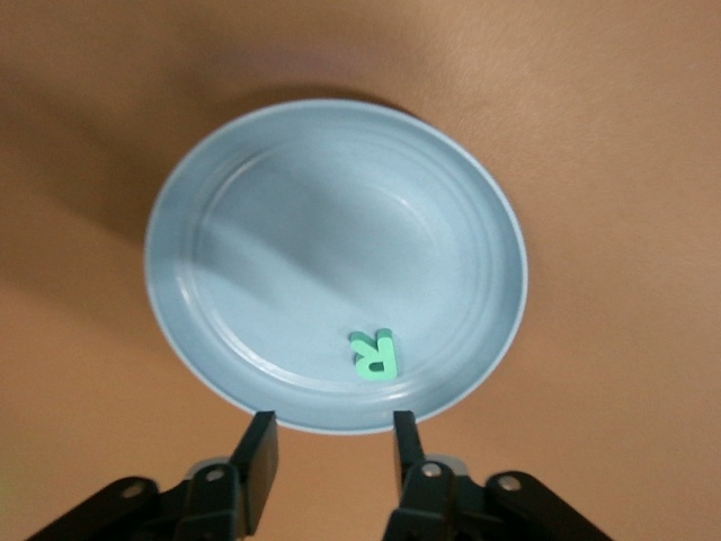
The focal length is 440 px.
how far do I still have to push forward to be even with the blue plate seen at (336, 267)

approximately 8.0cm

